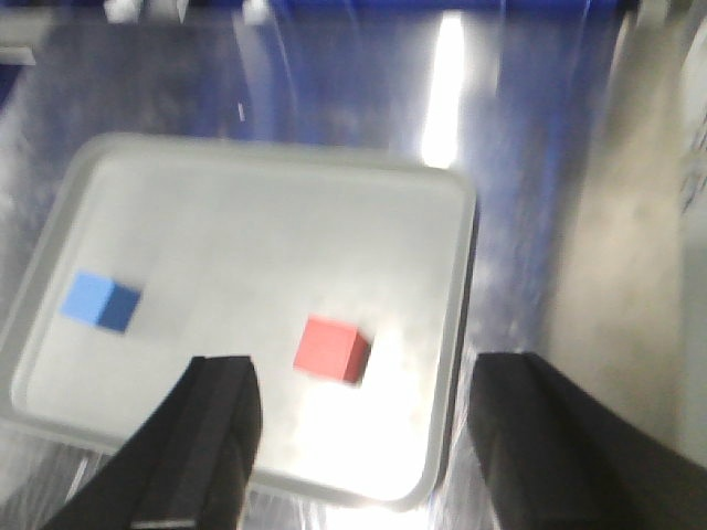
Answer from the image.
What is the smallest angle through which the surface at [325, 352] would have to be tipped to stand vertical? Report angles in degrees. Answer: 89 degrees
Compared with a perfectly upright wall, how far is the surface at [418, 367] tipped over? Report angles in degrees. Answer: 87 degrees
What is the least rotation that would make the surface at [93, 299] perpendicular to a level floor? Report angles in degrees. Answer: 89 degrees
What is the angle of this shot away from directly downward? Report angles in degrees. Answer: 23 degrees
